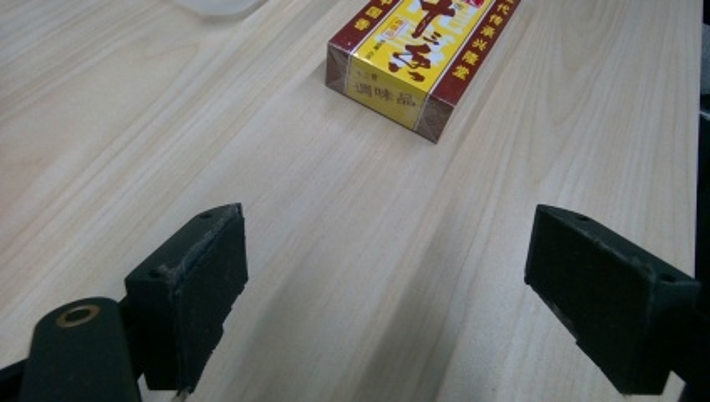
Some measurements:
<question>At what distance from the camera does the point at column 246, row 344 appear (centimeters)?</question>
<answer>11.5</answer>
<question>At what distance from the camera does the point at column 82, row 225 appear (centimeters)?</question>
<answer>12.6</answer>
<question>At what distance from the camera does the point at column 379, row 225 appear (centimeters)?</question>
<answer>13.9</answer>
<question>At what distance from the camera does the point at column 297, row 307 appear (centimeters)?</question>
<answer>12.1</answer>
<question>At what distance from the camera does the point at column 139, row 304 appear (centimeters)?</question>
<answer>6.2</answer>
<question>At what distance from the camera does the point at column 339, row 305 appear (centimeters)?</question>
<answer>12.3</answer>
